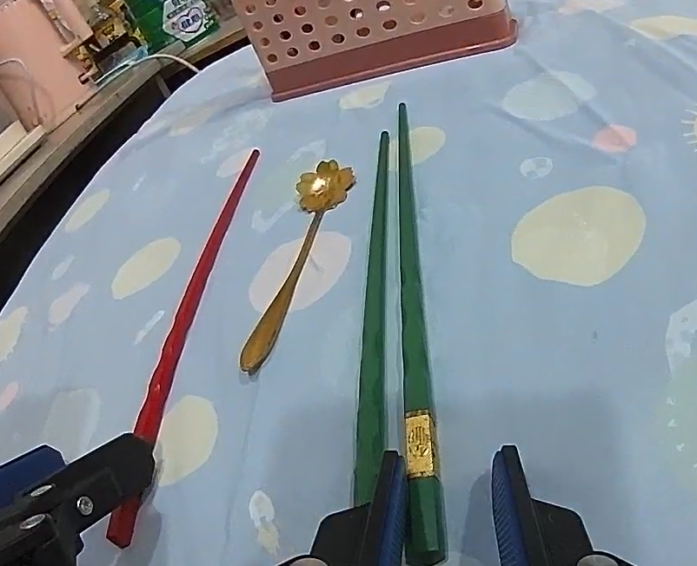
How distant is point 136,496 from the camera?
162mm

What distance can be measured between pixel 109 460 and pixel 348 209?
14.1 cm

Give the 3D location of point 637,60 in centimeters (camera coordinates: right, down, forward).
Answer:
(14.3, -12.0, 23.3)

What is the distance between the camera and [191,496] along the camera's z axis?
0.15 metres

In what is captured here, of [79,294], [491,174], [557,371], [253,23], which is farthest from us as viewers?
[253,23]

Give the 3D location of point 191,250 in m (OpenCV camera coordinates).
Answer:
(-0.082, -0.018, 0.272)

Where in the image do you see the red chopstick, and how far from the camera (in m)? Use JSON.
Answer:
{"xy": [184, 316], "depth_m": 0.224}

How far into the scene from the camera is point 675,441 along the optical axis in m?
0.10

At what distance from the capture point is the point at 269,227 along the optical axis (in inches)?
9.94

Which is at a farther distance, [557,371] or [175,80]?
[175,80]

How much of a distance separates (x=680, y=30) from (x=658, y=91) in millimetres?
89

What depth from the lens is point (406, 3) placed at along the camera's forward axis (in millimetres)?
315

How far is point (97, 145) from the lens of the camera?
2.206ft

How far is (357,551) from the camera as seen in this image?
0.08m

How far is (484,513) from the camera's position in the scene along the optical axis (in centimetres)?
11.3

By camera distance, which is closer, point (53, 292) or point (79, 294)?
point (79, 294)

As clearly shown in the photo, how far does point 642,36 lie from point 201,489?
0.31 m

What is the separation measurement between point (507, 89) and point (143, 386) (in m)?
0.22
